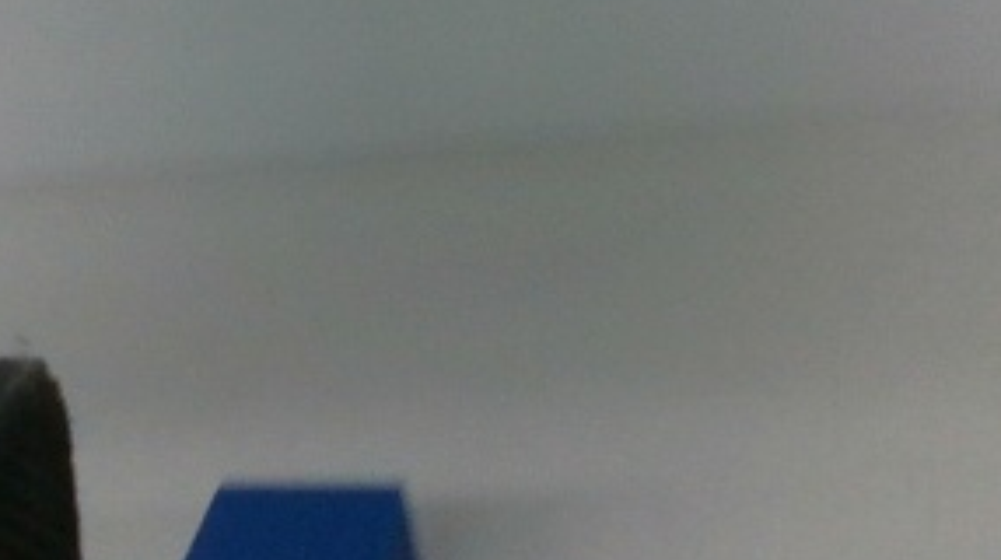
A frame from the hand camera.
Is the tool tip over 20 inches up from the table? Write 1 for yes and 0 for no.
0
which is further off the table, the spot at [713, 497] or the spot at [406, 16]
the spot at [406, 16]
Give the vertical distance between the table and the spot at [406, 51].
1.6 inches
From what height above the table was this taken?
12.0 inches
